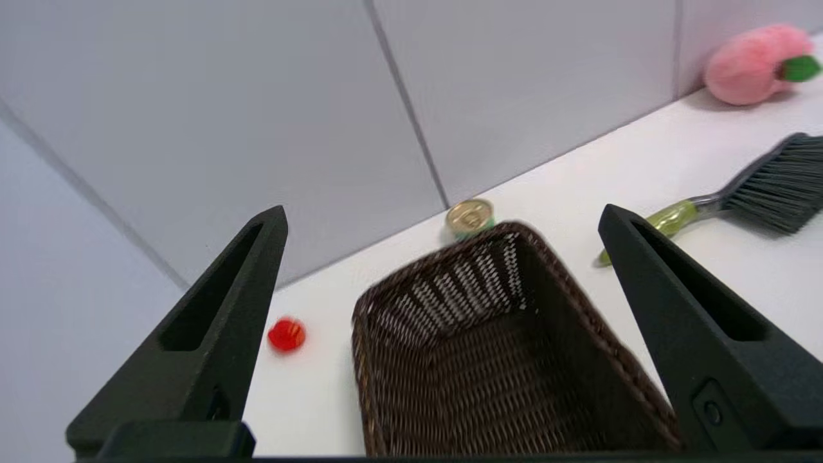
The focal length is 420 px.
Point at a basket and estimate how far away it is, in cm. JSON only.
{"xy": [360, 309], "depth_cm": 41.0}
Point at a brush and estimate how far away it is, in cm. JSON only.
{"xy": [766, 186], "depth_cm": 44.1}
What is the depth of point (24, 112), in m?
0.44
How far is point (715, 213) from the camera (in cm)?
46.1
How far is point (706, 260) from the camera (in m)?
0.43
